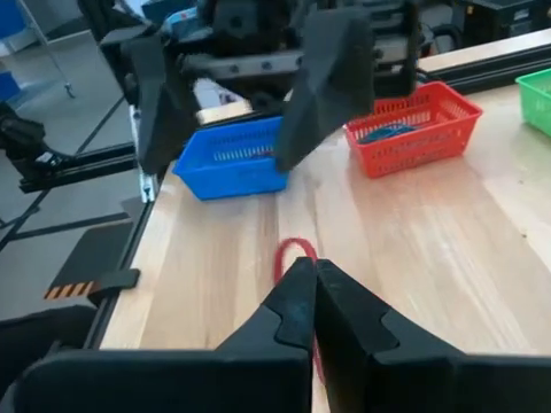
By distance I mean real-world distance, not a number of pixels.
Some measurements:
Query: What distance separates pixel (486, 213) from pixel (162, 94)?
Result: 13.2 inches
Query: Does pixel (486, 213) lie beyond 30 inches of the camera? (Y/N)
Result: N
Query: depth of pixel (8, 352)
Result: 24.5 inches
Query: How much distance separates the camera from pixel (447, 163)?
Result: 17.8 inches
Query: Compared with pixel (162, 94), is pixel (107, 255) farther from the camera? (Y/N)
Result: Y
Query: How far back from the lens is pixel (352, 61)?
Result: 7.0 inches
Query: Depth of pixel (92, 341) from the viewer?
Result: 14.7 inches
